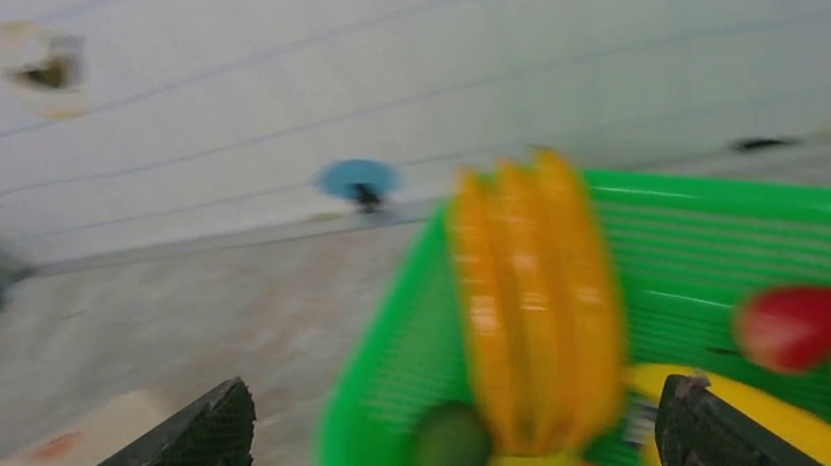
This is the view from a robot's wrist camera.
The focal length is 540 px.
Prompt: To align with the stationary gripper, must the red fruit near (791, 327) move right? True or false?
Response: False.

Prompt: To reach the green basket near (696, 243), which vertical direction in the picture must the red fruit near (791, 327) travel?
Response: Up.

Prompt: Is the hand placed to the left of the green basket near (696, 243)? True or false?
Response: True.

